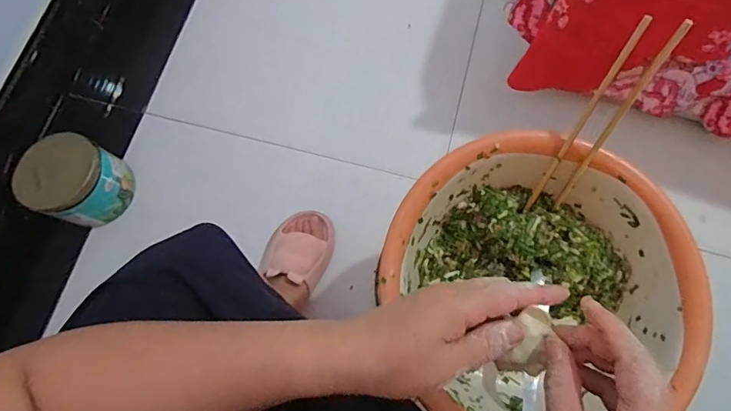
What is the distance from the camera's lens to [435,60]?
2.981ft

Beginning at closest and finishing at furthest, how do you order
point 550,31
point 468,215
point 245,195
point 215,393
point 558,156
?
1. point 215,393
2. point 558,156
3. point 468,215
4. point 550,31
5. point 245,195

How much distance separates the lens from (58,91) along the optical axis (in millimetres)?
893

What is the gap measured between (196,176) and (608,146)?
84.7 cm

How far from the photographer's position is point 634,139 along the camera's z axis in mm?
934

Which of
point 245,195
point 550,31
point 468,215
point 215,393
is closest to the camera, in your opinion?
point 215,393

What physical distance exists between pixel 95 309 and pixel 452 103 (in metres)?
0.70

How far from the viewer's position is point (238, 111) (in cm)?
91.5

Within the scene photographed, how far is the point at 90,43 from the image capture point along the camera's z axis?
35.96 inches

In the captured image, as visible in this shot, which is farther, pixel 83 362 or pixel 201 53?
pixel 201 53

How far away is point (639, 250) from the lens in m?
0.45

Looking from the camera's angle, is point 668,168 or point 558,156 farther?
point 668,168

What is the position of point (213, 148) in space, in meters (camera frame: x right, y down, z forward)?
(-0.285, -0.110, 0.881)

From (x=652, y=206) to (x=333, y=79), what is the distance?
65.2 cm

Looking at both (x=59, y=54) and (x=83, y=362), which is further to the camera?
(x=59, y=54)

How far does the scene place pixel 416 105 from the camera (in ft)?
2.92

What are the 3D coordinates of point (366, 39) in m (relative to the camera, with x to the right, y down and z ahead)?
(0.003, -0.345, 0.934)

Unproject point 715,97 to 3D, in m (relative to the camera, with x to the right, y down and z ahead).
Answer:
(0.612, -0.188, 0.750)

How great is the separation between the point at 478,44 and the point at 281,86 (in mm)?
416

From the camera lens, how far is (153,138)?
0.90 m

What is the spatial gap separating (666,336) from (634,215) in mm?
116

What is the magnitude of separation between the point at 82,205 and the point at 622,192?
0.79 meters

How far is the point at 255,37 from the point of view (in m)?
0.94
